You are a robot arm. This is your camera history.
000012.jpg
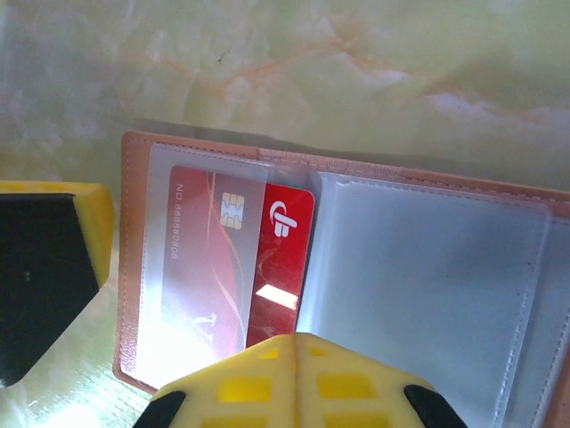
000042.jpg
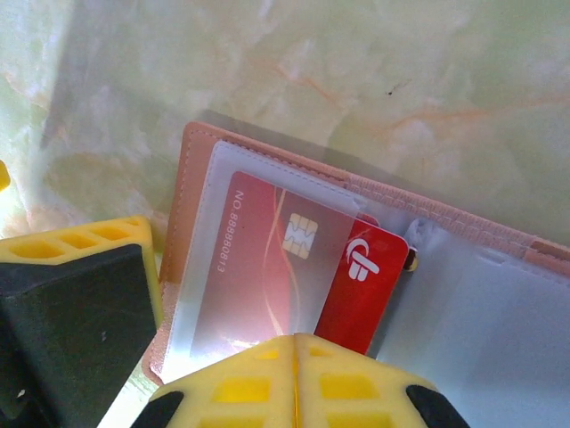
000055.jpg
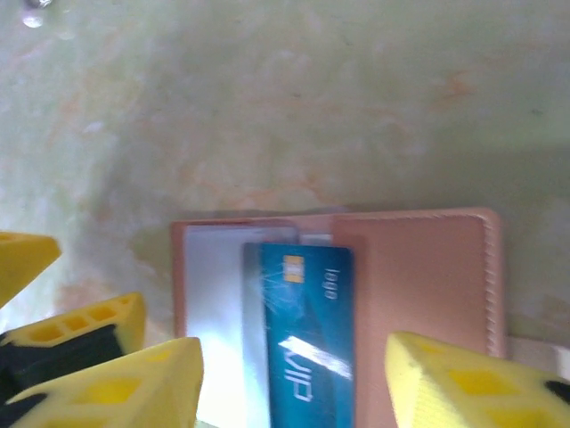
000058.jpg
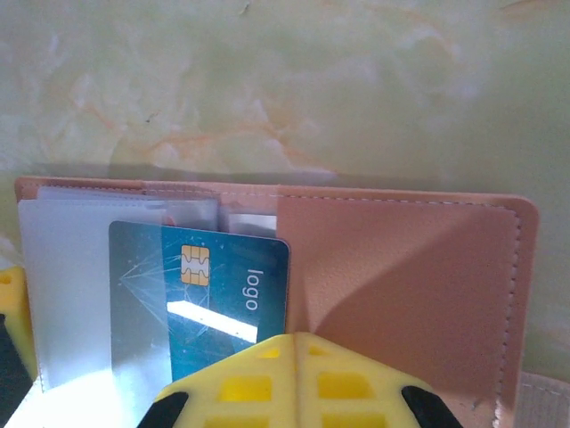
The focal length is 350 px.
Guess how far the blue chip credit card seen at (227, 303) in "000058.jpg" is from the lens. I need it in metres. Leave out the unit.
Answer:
0.096
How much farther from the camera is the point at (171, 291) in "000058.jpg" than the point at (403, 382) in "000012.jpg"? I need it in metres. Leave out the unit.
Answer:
0.036
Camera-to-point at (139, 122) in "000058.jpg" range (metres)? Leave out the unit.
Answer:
0.110
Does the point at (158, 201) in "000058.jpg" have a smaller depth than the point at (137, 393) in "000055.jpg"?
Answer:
no
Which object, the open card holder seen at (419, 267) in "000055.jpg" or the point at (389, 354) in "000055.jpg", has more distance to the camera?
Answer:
open card holder seen at (419, 267) in "000055.jpg"
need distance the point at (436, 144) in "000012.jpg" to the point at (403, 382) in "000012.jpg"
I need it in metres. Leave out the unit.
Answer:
0.060
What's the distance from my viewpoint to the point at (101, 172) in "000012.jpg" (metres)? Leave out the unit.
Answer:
0.149
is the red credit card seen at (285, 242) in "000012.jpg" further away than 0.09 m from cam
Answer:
yes
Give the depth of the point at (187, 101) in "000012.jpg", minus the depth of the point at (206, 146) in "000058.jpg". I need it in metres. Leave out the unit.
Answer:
0.023
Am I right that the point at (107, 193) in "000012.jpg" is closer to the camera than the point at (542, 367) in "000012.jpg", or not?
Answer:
no
